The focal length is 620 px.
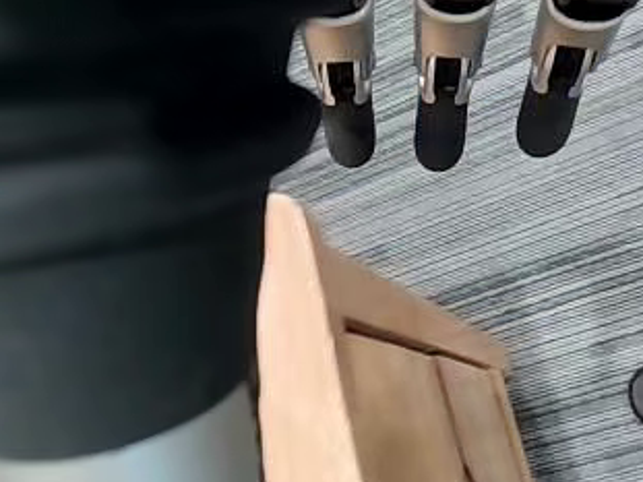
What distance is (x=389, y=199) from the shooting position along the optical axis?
75.0 cm

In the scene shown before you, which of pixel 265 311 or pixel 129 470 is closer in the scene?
pixel 129 470

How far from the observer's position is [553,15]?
127mm

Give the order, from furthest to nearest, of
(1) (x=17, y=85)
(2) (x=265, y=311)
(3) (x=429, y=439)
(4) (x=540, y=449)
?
(4) (x=540, y=449), (3) (x=429, y=439), (2) (x=265, y=311), (1) (x=17, y=85)

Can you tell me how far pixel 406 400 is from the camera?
0.944 ft

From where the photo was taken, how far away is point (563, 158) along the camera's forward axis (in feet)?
2.192

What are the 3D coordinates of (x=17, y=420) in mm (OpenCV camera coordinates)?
(-29, 17, 61)

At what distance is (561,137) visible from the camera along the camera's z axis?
17.0 cm

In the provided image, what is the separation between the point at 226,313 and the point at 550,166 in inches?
26.28

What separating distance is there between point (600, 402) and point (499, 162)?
11.11 inches

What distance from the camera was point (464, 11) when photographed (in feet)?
0.466

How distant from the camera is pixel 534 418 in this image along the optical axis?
617 mm

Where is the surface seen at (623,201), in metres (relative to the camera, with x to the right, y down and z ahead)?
(0.315, -0.041, 0.629)

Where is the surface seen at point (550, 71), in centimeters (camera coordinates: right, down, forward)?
(5.4, -4.0, 14.4)

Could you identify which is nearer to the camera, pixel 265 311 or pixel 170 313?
pixel 170 313

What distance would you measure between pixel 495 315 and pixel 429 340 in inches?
12.65

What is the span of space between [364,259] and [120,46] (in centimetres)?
69.9

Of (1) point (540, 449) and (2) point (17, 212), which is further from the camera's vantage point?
(1) point (540, 449)

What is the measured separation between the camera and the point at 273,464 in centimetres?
20.5

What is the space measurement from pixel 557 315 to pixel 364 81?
21.22 inches

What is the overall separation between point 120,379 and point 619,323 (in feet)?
2.082

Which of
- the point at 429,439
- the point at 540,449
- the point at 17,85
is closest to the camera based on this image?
the point at 17,85

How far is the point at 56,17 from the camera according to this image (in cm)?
4.8
